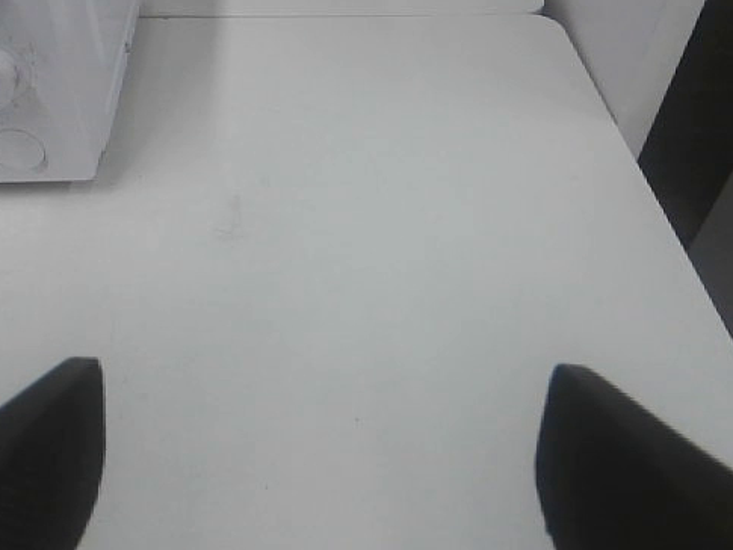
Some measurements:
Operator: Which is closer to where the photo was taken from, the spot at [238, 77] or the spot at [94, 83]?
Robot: Of the spot at [94, 83] and the spot at [238, 77], the one nearer the lens is the spot at [94, 83].
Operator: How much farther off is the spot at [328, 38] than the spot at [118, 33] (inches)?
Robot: From the camera, the spot at [328, 38] is more distant than the spot at [118, 33] by 4.0 inches.
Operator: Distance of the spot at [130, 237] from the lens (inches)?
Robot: The camera depth at the spot at [130, 237] is 18.7 inches.
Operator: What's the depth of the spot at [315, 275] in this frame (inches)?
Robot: Seen from the camera, the spot at [315, 275] lies at a depth of 18.3 inches.
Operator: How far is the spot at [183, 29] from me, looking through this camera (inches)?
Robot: In this image, the depth of the spot at [183, 29] is roughly 25.1 inches.
